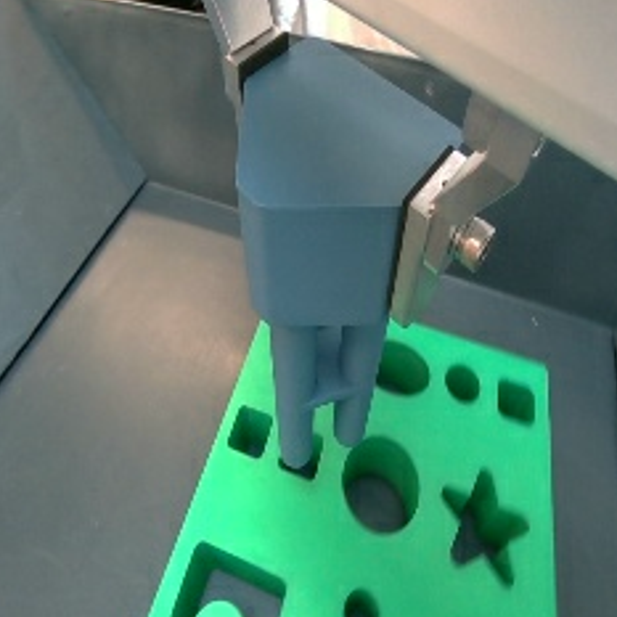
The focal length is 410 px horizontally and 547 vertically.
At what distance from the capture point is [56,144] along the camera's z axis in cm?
45.3

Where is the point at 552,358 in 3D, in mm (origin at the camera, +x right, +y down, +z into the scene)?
(232, 36, 389)

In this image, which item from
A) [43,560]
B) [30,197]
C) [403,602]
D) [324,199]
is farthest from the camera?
[30,197]

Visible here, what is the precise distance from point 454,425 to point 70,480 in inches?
12.01

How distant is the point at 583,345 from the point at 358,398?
31.8 cm

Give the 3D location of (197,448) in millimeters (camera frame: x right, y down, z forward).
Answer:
(-93, 89, 347)

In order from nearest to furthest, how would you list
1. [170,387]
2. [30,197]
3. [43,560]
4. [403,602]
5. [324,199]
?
[324,199], [403,602], [43,560], [170,387], [30,197]

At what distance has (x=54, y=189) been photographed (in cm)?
44.4

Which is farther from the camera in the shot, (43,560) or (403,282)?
(43,560)

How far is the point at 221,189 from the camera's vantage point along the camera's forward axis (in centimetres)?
48.7

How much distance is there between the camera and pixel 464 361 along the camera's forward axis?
0.33 m

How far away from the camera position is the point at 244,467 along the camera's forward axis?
0.29 meters

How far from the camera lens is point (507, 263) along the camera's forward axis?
411mm

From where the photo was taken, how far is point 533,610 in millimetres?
243

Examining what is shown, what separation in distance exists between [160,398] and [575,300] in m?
0.40

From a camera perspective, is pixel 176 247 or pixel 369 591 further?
pixel 176 247

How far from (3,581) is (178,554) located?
148 millimetres

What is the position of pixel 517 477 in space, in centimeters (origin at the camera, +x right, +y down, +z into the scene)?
(14.4, 8.8, 28.2)

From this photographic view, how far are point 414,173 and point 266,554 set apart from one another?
21.1 centimetres

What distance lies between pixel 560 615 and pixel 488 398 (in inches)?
4.72

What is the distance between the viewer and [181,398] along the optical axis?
1.216 feet

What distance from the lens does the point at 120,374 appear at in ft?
1.26
